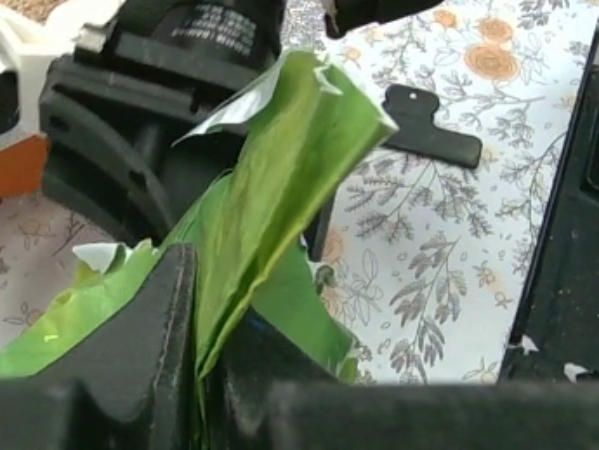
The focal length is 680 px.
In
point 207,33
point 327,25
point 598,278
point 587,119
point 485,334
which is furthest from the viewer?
point 587,119

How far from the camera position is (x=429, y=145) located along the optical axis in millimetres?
461

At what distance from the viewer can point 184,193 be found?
0.216 meters

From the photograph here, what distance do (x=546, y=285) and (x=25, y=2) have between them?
16.04 inches

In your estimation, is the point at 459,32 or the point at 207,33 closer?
the point at 207,33

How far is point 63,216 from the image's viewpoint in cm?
39.6

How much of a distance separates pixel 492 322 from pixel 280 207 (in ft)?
1.069

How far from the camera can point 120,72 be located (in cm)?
22.1

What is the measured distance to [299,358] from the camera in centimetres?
8.8

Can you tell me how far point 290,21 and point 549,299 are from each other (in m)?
0.274

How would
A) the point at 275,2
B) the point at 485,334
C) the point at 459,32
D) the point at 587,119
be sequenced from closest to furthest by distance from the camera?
the point at 275,2, the point at 485,334, the point at 587,119, the point at 459,32

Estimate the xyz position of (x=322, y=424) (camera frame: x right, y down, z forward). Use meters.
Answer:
(0.001, 0.009, 0.033)

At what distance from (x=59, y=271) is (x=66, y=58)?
19.2 centimetres

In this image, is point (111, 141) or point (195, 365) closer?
point (195, 365)

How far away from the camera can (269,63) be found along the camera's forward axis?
261mm

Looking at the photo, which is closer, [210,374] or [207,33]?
[210,374]

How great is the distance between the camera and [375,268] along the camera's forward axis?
0.408m

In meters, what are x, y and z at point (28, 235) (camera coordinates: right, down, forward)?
(-0.159, 0.007, 0.385)

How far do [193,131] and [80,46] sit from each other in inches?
1.77

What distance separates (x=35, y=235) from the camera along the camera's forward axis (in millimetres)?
386

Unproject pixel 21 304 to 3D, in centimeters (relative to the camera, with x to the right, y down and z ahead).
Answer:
(-15.2, 4.4, 36.0)

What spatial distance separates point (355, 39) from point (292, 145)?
1.477 feet

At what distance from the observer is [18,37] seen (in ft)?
0.757
